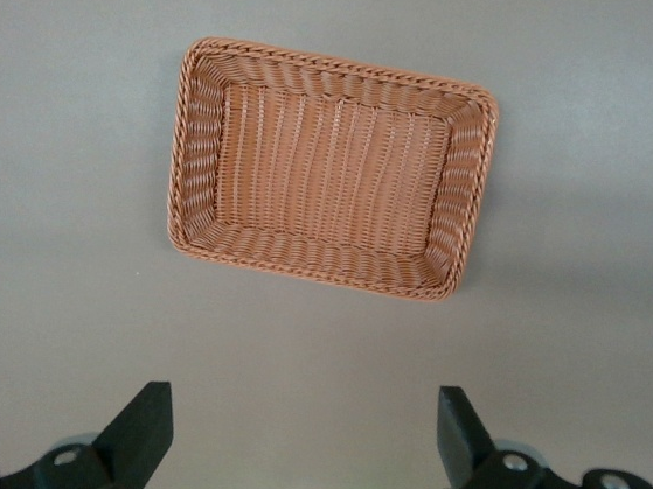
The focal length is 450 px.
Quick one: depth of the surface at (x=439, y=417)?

14.4 centimeters.

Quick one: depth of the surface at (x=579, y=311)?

58.0 centimeters.

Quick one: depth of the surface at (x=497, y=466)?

10.4 centimeters.

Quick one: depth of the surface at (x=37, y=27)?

54.0 centimeters.

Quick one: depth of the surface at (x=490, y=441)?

11.7 centimeters.

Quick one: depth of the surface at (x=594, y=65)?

51.3 centimeters.

